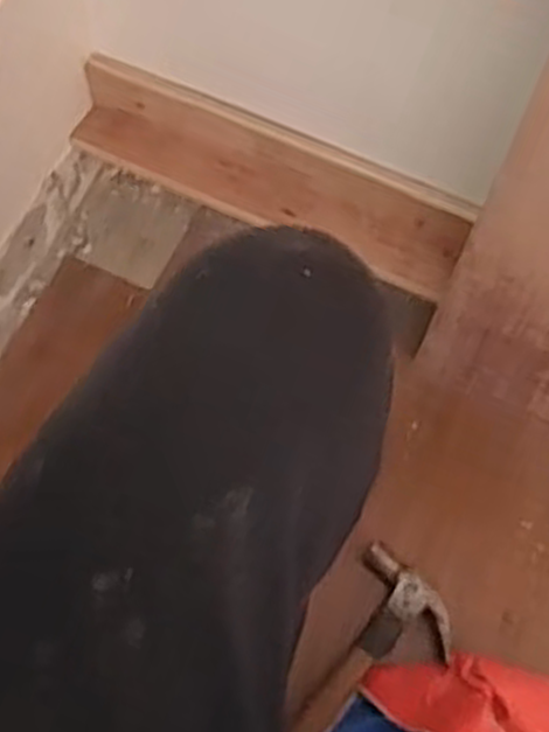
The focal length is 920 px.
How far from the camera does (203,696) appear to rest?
419 mm

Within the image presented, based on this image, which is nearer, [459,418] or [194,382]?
[194,382]

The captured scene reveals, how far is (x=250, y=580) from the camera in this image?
1.395ft

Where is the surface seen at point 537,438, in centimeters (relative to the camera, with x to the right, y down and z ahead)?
(24.8, 6.5, 88.6)

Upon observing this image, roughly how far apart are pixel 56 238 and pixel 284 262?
57.7 cm

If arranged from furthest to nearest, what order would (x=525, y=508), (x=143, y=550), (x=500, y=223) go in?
(x=525, y=508), (x=500, y=223), (x=143, y=550)

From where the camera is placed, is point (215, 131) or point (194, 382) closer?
point (194, 382)

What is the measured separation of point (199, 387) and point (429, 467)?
48.8 centimetres

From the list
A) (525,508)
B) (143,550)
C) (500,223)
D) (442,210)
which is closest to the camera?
(143,550)

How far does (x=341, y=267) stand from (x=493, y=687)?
1.641 ft

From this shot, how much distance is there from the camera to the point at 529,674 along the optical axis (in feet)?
2.652

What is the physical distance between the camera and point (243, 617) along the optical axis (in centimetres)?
42.4

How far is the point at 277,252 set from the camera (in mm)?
430

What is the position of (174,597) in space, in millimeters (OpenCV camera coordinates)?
(-44, 100, 425)

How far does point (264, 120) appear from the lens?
79.3 centimetres

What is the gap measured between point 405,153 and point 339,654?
1.396ft

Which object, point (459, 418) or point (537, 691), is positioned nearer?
point (537, 691)

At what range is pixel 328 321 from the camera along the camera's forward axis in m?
0.430

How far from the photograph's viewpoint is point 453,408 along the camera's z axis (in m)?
0.889

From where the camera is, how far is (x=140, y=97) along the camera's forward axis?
0.832 meters

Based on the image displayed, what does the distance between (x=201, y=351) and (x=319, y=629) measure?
45.2 cm

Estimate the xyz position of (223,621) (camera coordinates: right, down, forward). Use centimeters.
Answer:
(-2.2, 11.0, 42.3)

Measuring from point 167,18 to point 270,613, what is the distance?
0.509 m
